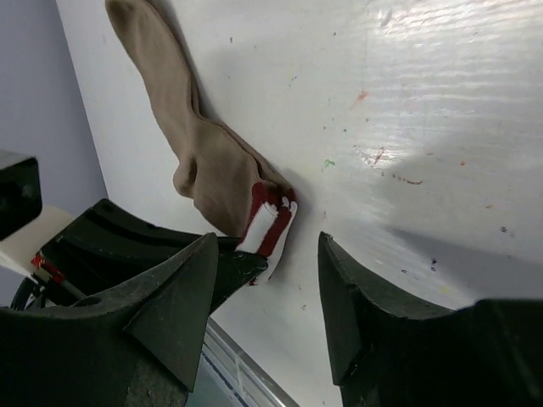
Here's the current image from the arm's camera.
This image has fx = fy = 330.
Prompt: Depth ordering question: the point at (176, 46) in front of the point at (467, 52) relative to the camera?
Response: No

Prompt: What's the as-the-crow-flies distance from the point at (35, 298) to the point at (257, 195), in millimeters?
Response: 157 mm

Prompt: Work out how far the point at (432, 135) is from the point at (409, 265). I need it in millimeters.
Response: 60 mm

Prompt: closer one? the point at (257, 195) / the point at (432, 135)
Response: The point at (432, 135)

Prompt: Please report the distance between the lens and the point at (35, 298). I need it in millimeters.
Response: 210 mm

